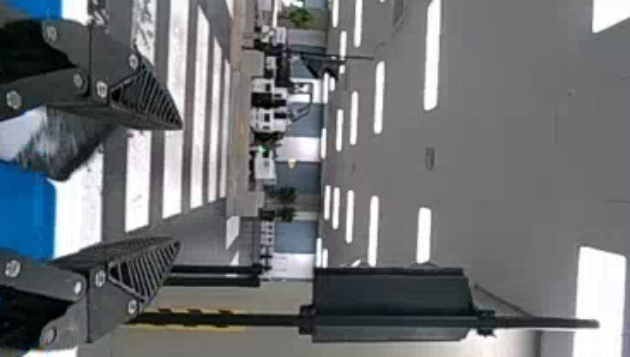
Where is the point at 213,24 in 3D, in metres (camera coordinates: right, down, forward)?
(-1.323, -2.006, 4.805)

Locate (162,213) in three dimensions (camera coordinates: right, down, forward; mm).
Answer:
(-1263, 291, 3015)

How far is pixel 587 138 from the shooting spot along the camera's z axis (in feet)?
6.82

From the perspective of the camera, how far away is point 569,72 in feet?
7.35

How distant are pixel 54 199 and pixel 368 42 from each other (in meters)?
7.60

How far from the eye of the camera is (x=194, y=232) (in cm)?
411.1

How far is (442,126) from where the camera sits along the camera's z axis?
155.24 inches

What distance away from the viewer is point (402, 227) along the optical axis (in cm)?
500.4

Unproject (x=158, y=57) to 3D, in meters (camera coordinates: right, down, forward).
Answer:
(-1.225, -0.950, 2.868)

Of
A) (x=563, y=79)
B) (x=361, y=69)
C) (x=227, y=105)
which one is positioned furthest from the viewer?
(x=361, y=69)

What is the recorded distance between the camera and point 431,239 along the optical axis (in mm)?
4084

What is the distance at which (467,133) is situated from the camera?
11.157 feet

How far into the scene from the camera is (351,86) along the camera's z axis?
894.9 centimetres

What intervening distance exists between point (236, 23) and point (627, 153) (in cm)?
579.8

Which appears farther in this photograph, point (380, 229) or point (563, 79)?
point (380, 229)

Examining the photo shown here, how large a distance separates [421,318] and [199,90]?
3551 mm

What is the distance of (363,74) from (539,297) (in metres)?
6.03

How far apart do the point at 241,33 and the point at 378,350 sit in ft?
18.50

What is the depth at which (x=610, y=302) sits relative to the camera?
1.89 meters

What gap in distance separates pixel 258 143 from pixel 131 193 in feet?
22.39

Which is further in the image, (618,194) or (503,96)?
(503,96)

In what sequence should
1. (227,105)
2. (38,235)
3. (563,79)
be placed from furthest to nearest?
1. (227,105)
2. (563,79)
3. (38,235)
